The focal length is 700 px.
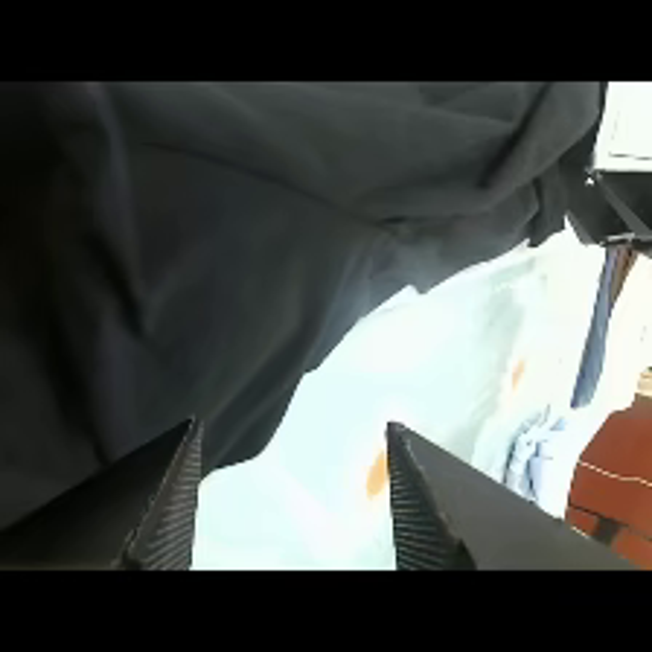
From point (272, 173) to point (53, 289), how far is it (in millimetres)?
117

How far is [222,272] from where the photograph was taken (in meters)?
0.304

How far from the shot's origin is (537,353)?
31.96 inches

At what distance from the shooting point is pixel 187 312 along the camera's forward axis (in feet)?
0.963

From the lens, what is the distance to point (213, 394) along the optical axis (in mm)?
315

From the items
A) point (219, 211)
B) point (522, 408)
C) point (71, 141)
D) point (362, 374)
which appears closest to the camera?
point (71, 141)

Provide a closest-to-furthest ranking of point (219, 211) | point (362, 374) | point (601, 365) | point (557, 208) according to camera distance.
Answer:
point (219, 211), point (362, 374), point (557, 208), point (601, 365)

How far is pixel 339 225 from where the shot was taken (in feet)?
1.175

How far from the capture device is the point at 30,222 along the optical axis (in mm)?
225

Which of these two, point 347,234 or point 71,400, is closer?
point 71,400

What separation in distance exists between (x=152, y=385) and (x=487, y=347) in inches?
17.02

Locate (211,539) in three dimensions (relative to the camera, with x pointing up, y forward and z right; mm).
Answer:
(-104, 359, -48)

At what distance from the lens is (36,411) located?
9.71 inches

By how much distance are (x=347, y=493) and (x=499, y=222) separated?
22.9 cm

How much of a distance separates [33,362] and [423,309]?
0.319 meters

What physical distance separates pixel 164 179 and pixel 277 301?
89mm

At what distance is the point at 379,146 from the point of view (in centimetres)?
36.4

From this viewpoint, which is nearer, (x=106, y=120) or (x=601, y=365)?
(x=106, y=120)

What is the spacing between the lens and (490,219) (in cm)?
50.8

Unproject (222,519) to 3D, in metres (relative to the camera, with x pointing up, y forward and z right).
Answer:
(-0.095, 0.363, -0.042)

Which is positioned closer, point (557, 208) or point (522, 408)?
point (557, 208)

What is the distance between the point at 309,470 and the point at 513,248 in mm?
316

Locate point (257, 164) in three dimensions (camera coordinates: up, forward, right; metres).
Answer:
(0.075, 0.301, -0.020)
